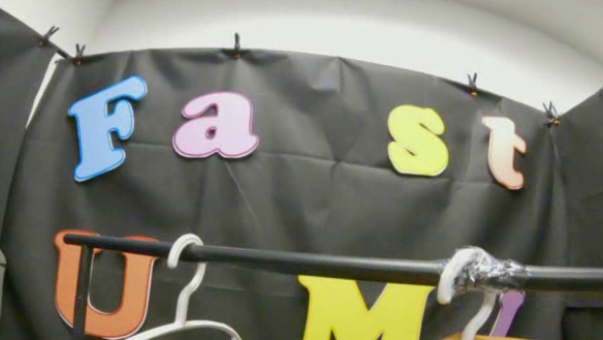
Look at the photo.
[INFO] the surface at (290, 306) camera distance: 26 in
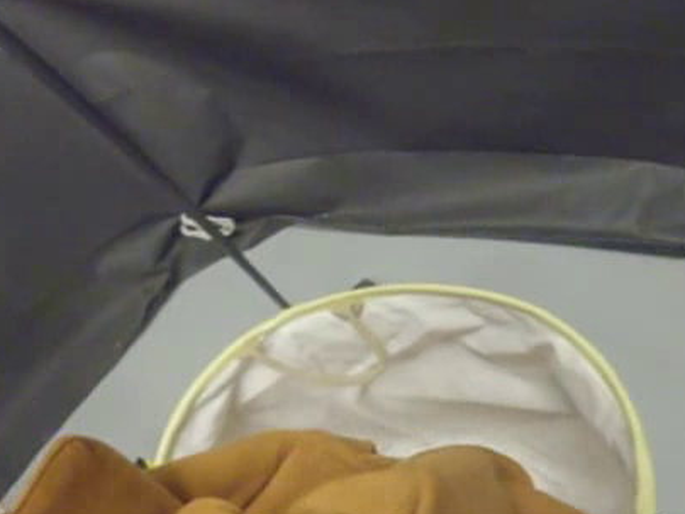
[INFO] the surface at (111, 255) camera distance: 42 in
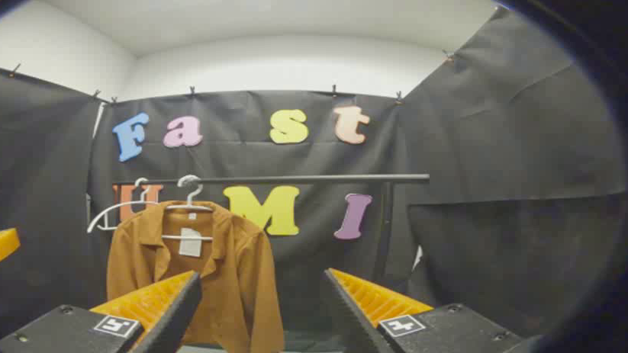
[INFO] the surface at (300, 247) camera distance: 42 in
